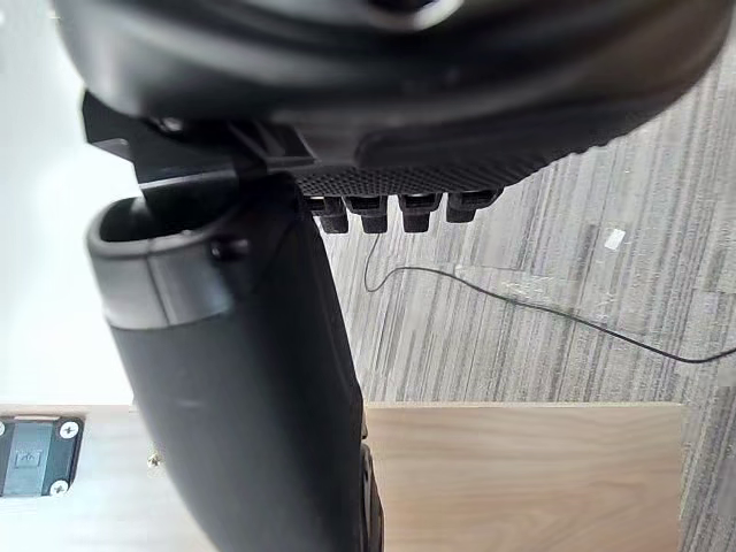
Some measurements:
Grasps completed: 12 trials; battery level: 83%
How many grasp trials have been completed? 12 grasp trials have been completed.
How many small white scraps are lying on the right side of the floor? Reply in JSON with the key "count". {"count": 1}
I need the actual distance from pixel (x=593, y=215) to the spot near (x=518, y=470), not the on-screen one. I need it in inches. 24.6 inches
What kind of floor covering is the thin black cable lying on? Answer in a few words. Grey streaked carpet
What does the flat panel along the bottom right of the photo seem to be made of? It seems to be made of light-coloured wood.
